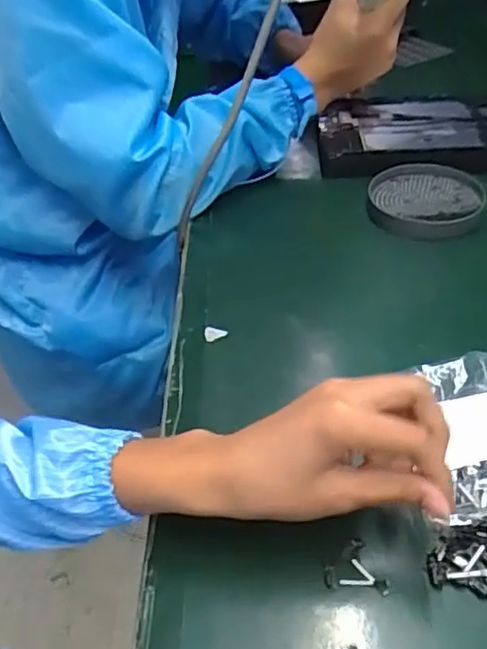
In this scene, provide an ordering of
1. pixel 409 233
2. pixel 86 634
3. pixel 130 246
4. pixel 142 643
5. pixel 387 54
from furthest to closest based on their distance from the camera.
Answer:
pixel 86 634 → pixel 130 246 → pixel 387 54 → pixel 409 233 → pixel 142 643

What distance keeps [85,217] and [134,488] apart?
1.424 ft

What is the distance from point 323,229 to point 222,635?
0.43m

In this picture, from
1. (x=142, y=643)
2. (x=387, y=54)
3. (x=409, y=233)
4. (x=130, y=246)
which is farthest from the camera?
(x=130, y=246)

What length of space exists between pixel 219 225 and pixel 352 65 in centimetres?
23.3

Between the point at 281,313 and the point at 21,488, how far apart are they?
1.179ft

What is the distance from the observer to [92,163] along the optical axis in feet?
1.96

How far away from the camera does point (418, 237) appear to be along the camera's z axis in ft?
1.99

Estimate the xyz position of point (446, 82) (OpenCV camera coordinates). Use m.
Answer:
(0.270, -0.319, 0.829)

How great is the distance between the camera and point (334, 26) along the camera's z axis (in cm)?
69.3

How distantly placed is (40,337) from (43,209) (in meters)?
0.15

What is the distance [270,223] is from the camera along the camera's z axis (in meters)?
0.66

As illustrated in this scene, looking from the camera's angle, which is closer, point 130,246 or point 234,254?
point 234,254

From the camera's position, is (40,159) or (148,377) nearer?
(40,159)

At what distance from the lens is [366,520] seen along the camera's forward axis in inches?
14.16

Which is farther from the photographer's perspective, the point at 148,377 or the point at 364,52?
the point at 148,377

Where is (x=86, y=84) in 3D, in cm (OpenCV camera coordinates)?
(-14.3, -22.0, 59.9)

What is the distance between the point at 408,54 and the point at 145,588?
0.92m

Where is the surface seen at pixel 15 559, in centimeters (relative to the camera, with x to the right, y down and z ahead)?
(-42.1, 43.7, 113.6)

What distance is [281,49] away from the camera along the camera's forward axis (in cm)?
89.3

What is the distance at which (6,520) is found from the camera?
0.36m

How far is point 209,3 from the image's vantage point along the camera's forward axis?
0.89 m

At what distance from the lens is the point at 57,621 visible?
3.561ft
